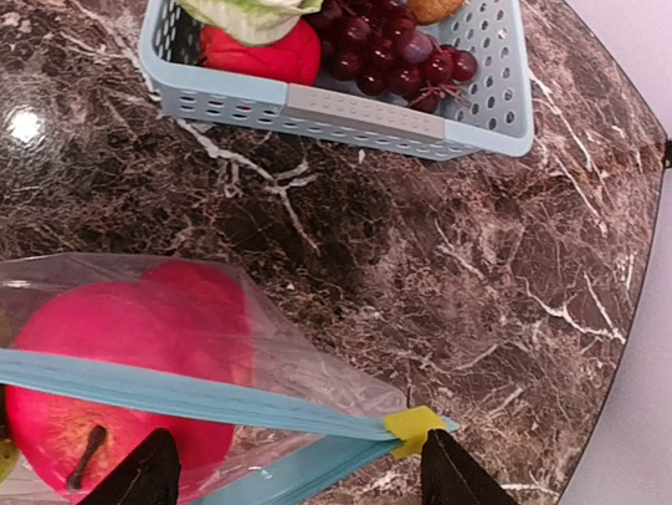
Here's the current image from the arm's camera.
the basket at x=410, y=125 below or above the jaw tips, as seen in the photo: above
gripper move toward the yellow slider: 2.8 centimeters right, then 0.4 centimeters up, then 0.4 centimeters forward
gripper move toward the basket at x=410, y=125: 5.1 centimeters right, then 5.3 centimeters up, then 13.0 centimeters forward
